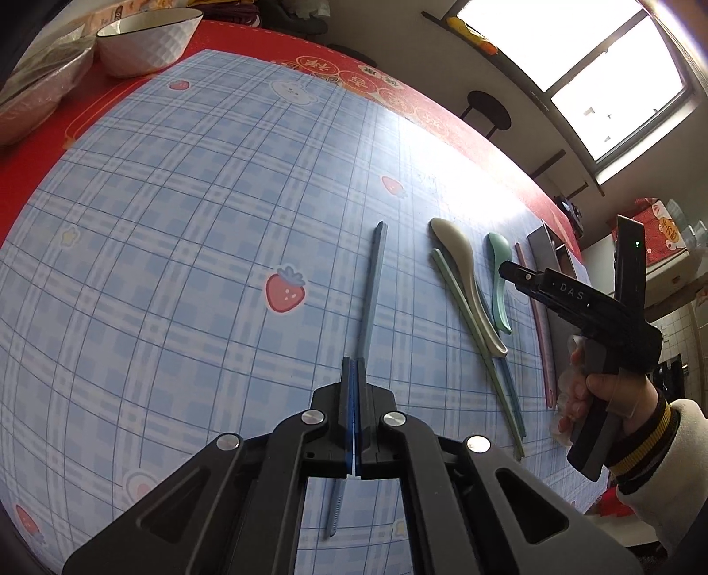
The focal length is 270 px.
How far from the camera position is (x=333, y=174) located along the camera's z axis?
220 millimetres

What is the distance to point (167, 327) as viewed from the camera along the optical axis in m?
0.121

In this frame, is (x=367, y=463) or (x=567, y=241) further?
(x=567, y=241)

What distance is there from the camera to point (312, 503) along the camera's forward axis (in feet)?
0.386

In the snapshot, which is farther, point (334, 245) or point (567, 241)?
point (567, 241)

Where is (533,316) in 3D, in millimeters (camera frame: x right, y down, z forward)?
(231, 28, 291)

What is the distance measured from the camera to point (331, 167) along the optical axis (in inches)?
8.79

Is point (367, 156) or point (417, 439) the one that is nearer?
point (417, 439)

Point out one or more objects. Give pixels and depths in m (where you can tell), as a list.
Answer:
- red tablecloth (110,102)
- white bowl (146,40)
- blue plaid mat (186,230): 0.145 m
- blue chopstick (370,291): 0.189 m

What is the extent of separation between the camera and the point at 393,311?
0.193m

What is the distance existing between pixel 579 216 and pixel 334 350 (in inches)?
64.02

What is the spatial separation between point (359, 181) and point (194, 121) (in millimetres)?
166

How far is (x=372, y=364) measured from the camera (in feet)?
0.551

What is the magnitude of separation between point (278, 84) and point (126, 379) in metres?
0.335

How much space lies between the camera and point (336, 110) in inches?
10.70

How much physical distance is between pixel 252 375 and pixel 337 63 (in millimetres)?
503

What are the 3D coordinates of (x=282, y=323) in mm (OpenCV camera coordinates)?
(-40, 17, 153)

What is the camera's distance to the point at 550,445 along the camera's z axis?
224mm
